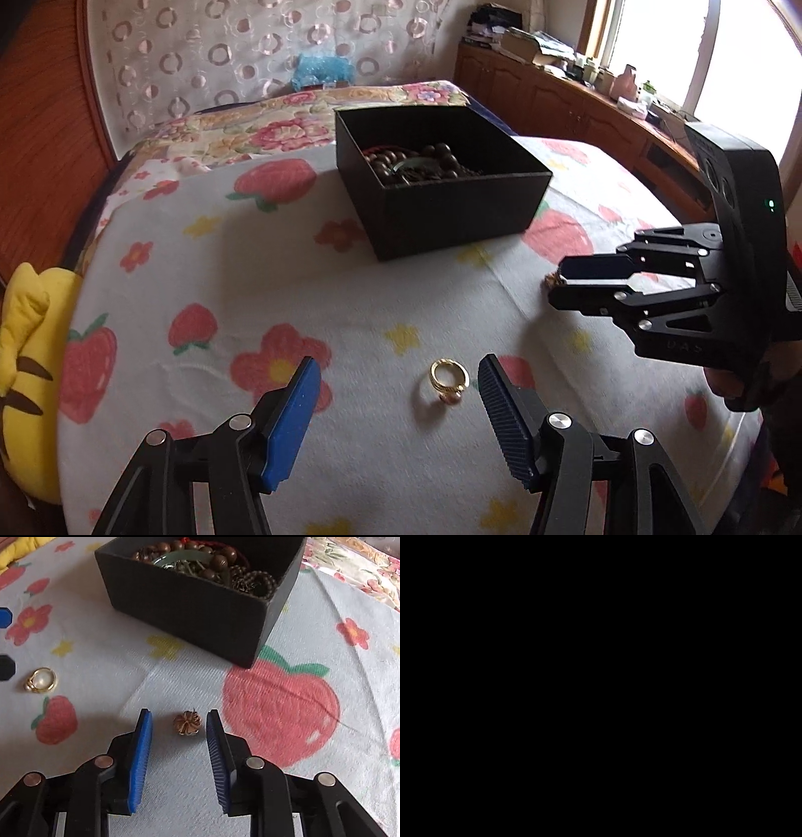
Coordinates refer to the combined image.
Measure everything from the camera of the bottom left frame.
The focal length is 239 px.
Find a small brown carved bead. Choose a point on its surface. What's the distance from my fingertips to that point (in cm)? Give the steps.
Where the fingertips would meet: at (181, 723), depth: about 12.9 cm
Small brown carved bead: at (187, 723), depth: about 12.8 cm
Ahead = object depth - fingertip depth = 12.8 - 12.9 = -0.1 cm
Right of the fingertips: about 0.3 cm
Down from the fingertips: about 0.0 cm
Total distance = sqrt(ahead^2 + right^2 + down^2) = sqrt((-0.1)^2 + 0.3^2 + 0.0^2) = 0.3 cm
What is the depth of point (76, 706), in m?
0.143
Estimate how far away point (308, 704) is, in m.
0.133
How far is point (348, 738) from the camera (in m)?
0.115
